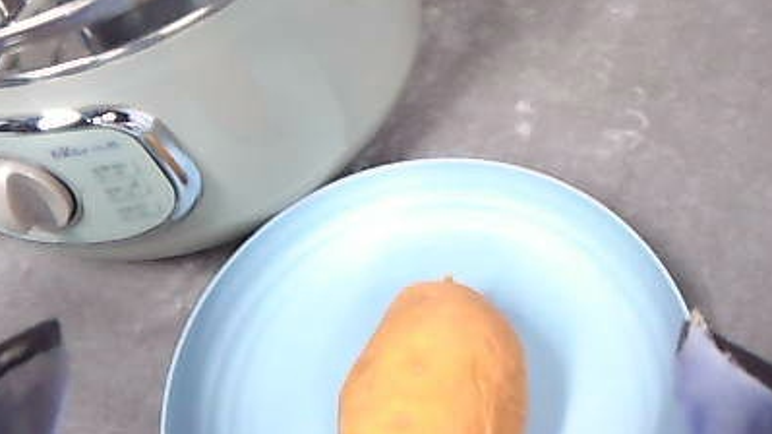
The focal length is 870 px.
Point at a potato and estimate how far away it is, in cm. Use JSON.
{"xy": [434, 390], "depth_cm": 28.1}
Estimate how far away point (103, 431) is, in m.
0.368
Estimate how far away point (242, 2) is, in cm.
31.2
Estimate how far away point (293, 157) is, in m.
0.368
